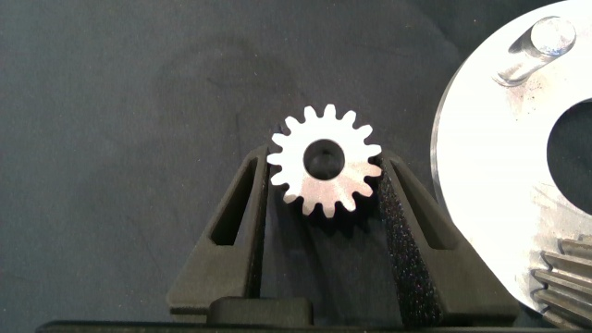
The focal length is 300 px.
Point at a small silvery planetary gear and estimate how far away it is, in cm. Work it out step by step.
Position in the image: (324, 140)
Edges: (267, 161), (367, 161)
Size in pixels = 367 − 267 = 100 px
Real size ≈ 3.7 cm
Distance = focal length × real size / size in pixels = 300 × 3.7 / 100 = 11.1 cm
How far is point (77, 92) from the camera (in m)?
0.149
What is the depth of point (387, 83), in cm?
13.9
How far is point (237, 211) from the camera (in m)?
0.094
